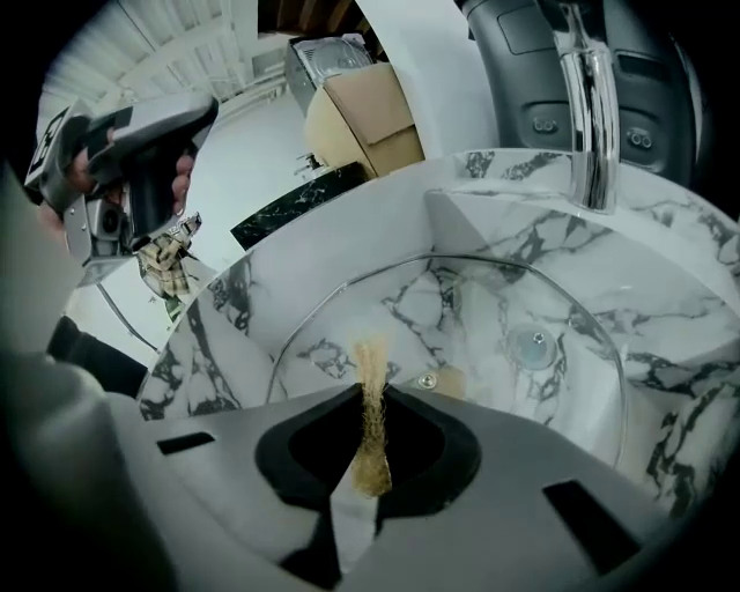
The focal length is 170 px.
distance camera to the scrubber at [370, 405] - 96mm
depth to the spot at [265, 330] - 213mm
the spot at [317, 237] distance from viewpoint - 194mm
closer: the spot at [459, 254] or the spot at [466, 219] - the spot at [466, 219]
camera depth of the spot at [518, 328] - 167mm
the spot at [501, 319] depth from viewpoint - 185mm
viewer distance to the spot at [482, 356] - 165mm
